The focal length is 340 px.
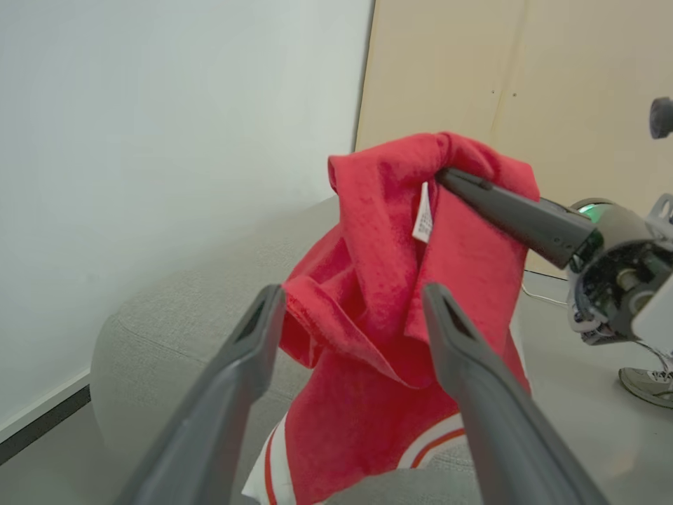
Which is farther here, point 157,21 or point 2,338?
point 157,21

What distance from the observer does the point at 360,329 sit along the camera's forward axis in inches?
5.71

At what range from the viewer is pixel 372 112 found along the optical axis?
5.412ft

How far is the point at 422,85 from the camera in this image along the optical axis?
1.51 m

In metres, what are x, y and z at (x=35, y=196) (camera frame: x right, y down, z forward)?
(-0.454, -0.084, 0.510)

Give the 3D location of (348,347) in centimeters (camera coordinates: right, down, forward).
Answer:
(0.5, 4.0, 14.1)

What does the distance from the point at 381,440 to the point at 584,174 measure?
5.482 feet

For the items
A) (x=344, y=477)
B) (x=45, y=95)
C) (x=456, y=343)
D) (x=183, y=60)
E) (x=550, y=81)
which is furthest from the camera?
(x=550, y=81)

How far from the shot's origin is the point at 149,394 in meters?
0.39

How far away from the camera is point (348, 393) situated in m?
0.17

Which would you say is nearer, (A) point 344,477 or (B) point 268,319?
(B) point 268,319

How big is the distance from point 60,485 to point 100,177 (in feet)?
1.72

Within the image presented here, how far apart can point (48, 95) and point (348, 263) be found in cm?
58.9

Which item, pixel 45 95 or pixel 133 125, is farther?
pixel 133 125

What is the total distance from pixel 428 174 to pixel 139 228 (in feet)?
2.24

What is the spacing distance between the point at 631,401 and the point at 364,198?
1.13m

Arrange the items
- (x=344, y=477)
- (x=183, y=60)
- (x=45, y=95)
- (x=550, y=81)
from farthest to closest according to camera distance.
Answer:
(x=550, y=81)
(x=183, y=60)
(x=45, y=95)
(x=344, y=477)

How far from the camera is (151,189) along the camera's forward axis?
0.70 metres

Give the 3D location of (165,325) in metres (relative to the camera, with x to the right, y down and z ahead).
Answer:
(-0.214, 0.092, 0.425)

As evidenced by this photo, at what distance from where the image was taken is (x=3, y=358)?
510 millimetres

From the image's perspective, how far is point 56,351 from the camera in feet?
1.93

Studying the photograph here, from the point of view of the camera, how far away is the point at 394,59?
1.55 m

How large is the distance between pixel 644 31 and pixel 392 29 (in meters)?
0.95
